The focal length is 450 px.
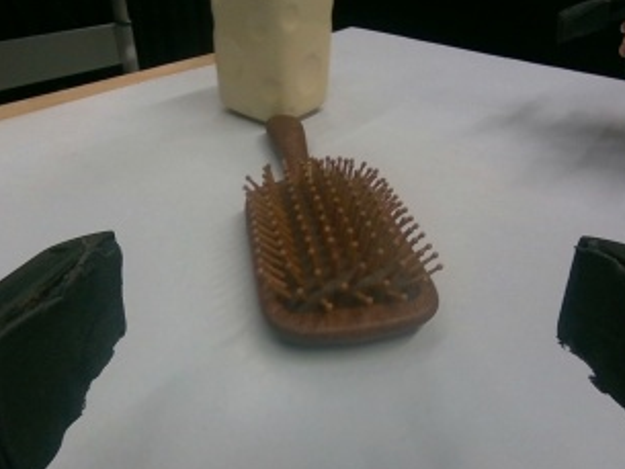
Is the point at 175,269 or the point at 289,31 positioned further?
the point at 289,31

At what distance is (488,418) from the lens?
0.176 meters

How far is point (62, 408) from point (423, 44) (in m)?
0.683

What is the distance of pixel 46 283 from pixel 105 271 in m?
0.013

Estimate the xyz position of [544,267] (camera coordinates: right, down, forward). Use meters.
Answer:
(0.130, 0.018, 0.253)

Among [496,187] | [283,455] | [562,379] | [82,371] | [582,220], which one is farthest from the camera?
[496,187]

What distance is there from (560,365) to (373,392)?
86 millimetres

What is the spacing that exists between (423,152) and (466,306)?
0.173m

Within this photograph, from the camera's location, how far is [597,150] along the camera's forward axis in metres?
0.382

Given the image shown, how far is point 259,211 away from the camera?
24.3 centimetres

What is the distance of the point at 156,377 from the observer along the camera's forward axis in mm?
183

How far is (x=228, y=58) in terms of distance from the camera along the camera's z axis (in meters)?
0.378

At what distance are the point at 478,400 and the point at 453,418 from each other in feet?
0.049

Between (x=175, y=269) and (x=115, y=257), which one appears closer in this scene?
(x=115, y=257)

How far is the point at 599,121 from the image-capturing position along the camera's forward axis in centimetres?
43.2

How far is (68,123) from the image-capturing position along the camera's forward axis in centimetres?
38.6

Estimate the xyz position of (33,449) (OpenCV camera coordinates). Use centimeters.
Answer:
(-4.0, 3.1, 6.2)

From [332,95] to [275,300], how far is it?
32.4 cm

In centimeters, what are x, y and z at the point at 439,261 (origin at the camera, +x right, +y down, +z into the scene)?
(7.1, 1.5, 25.3)

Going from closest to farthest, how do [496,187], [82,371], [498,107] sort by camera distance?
1. [82,371]
2. [496,187]
3. [498,107]

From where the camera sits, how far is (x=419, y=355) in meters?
0.199

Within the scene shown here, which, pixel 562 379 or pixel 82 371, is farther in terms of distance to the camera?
pixel 562 379

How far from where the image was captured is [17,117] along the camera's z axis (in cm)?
39.3
